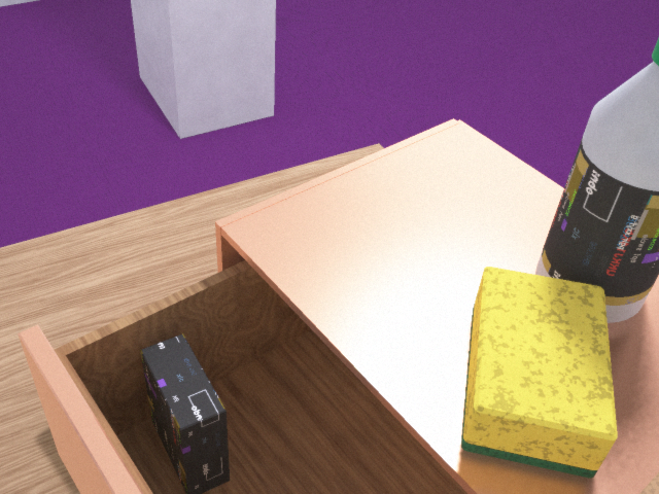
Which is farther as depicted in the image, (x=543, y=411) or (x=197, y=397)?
(x=197, y=397)

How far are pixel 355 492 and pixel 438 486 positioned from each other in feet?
0.184

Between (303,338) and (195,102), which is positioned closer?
(303,338)

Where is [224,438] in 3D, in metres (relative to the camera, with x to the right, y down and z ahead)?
(-0.065, 0.119, 0.464)

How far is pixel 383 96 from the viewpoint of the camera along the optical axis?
9.360 feet

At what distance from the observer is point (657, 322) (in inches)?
17.56

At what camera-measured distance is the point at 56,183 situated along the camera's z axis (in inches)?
92.90

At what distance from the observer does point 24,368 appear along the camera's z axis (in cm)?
73.4

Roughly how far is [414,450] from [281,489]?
98mm

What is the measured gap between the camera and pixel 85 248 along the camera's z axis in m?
0.864

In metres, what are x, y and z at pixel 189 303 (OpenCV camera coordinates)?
(-0.091, 0.036, 0.485)

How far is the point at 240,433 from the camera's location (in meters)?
0.528

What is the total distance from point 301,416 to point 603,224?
0.255 meters

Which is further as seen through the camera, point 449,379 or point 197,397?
point 197,397

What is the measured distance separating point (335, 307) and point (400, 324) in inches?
1.52

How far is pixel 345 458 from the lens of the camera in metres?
0.520

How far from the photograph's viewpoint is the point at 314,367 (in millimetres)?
575
